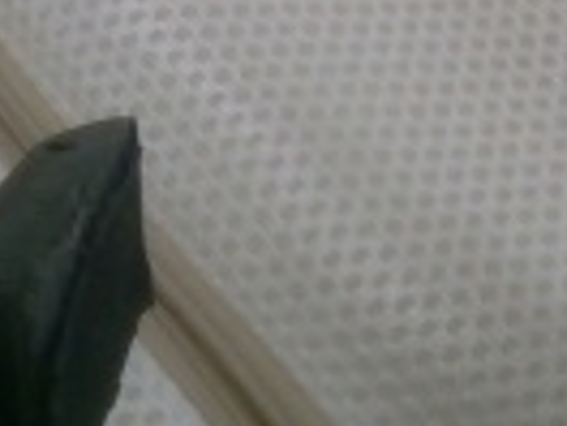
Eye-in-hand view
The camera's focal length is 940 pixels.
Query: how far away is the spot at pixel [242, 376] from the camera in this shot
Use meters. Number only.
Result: 0.160
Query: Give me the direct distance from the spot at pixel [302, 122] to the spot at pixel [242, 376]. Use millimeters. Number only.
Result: 45
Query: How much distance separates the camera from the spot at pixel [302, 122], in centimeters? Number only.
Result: 16.8
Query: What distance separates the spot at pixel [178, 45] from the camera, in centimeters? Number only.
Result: 17.5
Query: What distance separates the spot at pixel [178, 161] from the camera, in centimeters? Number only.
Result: 16.8
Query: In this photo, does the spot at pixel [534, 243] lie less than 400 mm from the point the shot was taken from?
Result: Yes
